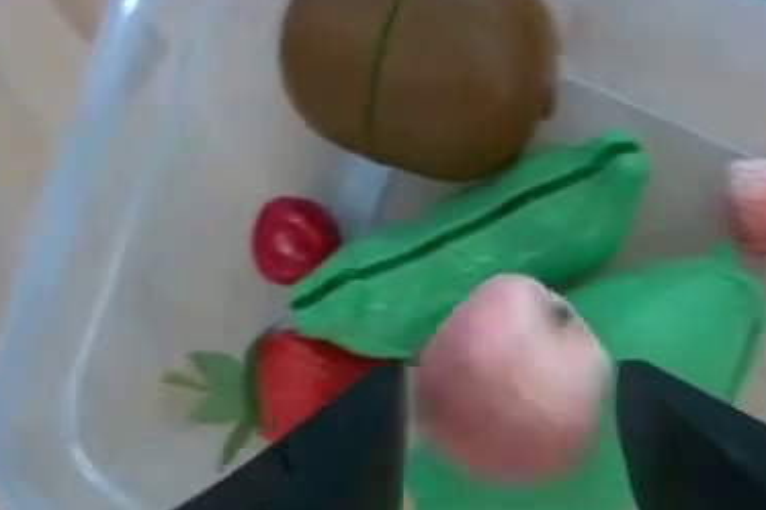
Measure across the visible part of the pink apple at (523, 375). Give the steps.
Physical size: about 3.2 cm
Edge pixels: (457, 464), (573, 310)
Size in the image = sqrt((573 - 457)^2 + (464 - 310)^2) = 193 px
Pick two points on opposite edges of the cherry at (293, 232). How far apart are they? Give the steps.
Physical size: about 2.5 cm
Edge pixels: (257, 268), (321, 205)
Size in the image = sqrt((321 - 257)^2 + (268 - 205)^2) = 90 px
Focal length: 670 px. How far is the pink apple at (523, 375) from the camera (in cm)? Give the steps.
Depth = focal length * physical size / size in the image = 670 * 3.2 / 193 = 11.1 cm
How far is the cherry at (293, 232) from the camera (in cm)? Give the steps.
Depth = focal length * physical size / size in the image = 670 * 2.5 / 90 = 18.6 cm
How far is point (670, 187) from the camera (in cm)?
17.3
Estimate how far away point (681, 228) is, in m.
0.172
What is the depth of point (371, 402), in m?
0.086
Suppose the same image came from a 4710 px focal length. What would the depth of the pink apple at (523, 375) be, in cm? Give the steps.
Depth = focal length * physical size / size in the image = 4710 * 3.2 / 193 = 78.1 cm
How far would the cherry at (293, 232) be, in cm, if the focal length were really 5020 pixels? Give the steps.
Depth = focal length * physical size / size in the image = 5020 * 2.5 / 90 = 139.4 cm
